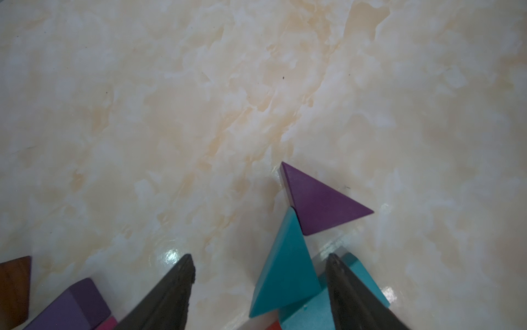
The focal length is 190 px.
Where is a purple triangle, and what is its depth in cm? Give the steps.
Location: (324, 209)
Edge pixels: (302, 233), (328, 186)
Apparent size = √((328 − 302)² + (233 − 186)²) = 54 px
Actual size ≈ 2.9 cm
Depth = focal length × actual size ÷ apparent size = 190 × 2.9 ÷ 54 = 10.2 cm
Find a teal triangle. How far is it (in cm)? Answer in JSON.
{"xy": [288, 281], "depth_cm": 9.9}
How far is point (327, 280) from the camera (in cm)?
9.6
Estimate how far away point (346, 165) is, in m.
0.135
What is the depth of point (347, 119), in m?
0.139
